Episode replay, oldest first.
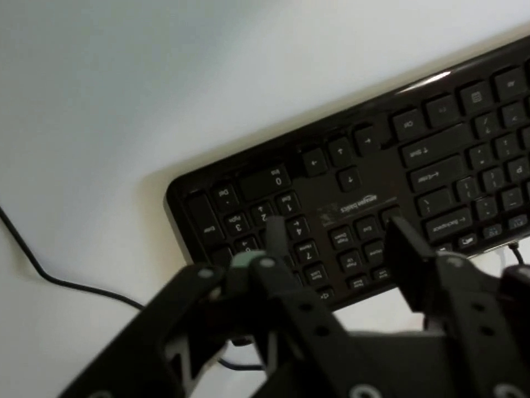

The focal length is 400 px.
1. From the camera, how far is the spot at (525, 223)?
Around 290 millimeters
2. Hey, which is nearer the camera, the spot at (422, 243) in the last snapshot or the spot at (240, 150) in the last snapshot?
The spot at (422, 243) in the last snapshot
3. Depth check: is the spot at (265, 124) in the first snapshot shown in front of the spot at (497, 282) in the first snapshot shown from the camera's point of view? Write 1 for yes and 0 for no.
0
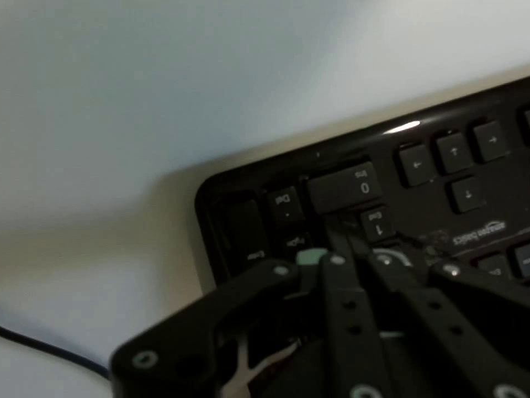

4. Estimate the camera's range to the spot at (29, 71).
Around 185 millimeters
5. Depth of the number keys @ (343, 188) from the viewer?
Around 184 millimeters
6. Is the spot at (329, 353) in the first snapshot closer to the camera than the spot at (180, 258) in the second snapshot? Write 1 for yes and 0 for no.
1
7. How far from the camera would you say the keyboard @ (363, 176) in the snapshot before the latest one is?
Around 278 millimeters
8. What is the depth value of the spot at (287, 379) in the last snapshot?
Around 83 millimeters
